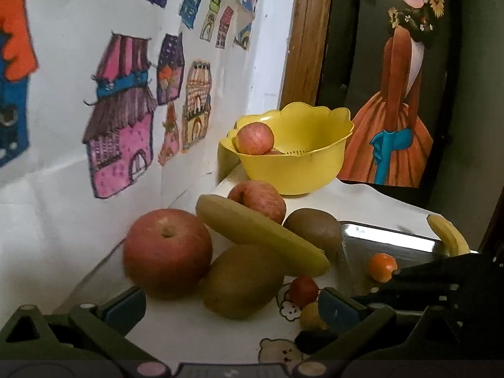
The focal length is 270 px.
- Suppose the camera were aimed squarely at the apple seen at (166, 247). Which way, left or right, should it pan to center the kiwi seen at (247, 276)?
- Right
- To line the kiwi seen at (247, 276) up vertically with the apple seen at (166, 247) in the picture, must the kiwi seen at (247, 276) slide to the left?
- Yes
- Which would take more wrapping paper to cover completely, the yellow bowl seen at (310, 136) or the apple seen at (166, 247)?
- The yellow bowl
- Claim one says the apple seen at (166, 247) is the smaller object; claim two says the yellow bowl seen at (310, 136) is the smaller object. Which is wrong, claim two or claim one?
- Claim two
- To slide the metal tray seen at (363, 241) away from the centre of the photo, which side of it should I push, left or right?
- Left
